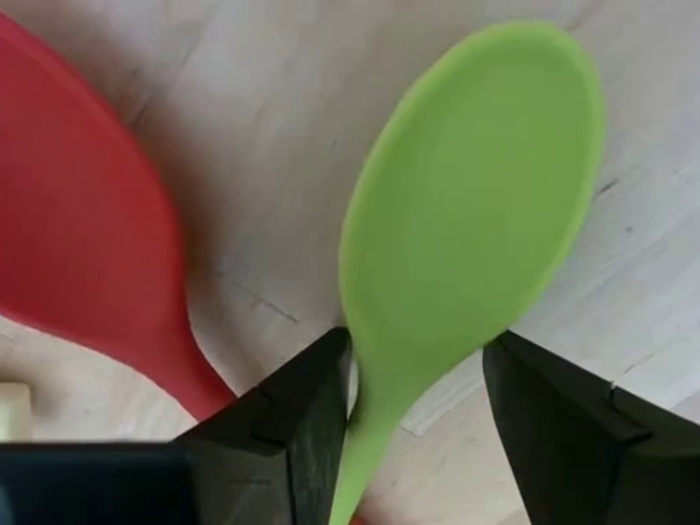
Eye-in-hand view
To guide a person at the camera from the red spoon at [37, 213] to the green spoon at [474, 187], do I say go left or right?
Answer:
right
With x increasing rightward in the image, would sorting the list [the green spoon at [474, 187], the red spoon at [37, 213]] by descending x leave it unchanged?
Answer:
yes
